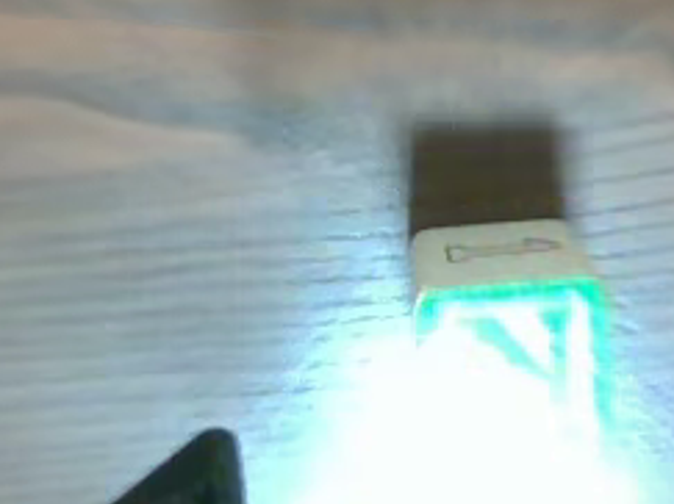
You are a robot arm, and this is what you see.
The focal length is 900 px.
The distance between the camera and pixel [173, 386] comes out to 18.5 cm.
The picture puts pixel [617, 294] at a depth of 17.5 cm.
The distance between the camera and pixel [6, 214] comes out to 17.5 cm.
Measured from the camera, pixel [597, 26] is 15.9 cm away.
The depth at pixel [633, 402] is 18.2 cm.
The estimated distance from pixel [633, 402] to pixel [6, 214] is 12.7 cm.
The straight-line distance between pixel [359, 139] and pixel [597, 26] is 4.9 cm.
The range from the camera to pixel [378, 15] is 16.0 cm.
